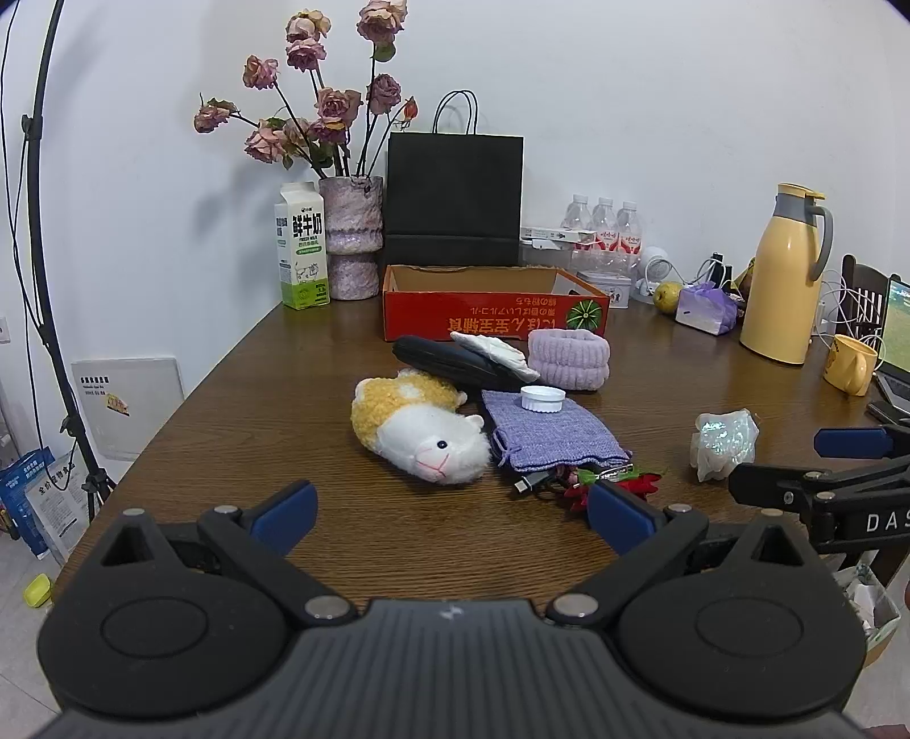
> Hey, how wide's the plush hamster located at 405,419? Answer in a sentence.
Width-wise, the plush hamster located at 405,419 comes in at 11 centimeters.
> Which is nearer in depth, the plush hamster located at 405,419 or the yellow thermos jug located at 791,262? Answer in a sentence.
Between the plush hamster located at 405,419 and the yellow thermos jug located at 791,262, the one more in the foreground is the plush hamster.
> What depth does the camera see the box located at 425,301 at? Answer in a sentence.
The camera sees the box located at 425,301 at a depth of 56 centimeters.
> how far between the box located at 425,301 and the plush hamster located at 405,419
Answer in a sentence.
The distance from the box located at 425,301 to the plush hamster located at 405,419 is 29 centimeters.
